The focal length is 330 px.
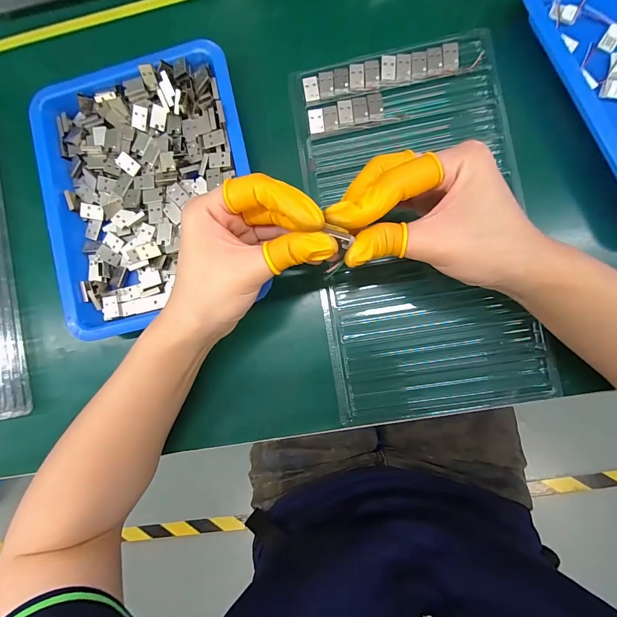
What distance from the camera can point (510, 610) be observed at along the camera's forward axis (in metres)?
0.20

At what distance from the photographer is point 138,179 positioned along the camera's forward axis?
27.7 centimetres

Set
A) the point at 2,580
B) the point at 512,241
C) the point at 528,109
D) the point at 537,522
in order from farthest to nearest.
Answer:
the point at 537,522 > the point at 528,109 > the point at 2,580 > the point at 512,241

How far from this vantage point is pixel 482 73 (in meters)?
0.26

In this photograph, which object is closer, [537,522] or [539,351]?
[539,351]

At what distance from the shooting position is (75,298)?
0.894 feet

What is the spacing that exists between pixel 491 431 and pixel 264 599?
1.081 ft

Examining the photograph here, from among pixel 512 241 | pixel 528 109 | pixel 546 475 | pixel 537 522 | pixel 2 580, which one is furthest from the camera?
pixel 546 475

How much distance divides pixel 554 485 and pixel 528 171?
1008 millimetres

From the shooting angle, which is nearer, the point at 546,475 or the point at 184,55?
the point at 184,55

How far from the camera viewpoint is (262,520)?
1.359ft

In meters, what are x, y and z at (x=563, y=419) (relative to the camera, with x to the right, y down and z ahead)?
(0.709, 0.308, 0.925)

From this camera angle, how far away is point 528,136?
294mm

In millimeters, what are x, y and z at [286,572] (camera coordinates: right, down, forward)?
(-18, 215, 271)

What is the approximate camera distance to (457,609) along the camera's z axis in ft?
0.69

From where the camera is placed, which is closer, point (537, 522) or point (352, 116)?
point (352, 116)

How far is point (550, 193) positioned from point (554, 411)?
2.921ft

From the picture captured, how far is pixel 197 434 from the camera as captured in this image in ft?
0.91

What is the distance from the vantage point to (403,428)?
45.4cm

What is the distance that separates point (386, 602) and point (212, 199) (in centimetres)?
28.4

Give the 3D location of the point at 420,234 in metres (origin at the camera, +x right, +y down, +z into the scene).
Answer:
(0.062, -0.041, 0.184)

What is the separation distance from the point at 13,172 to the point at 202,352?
0.28 m

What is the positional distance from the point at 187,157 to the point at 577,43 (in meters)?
0.31
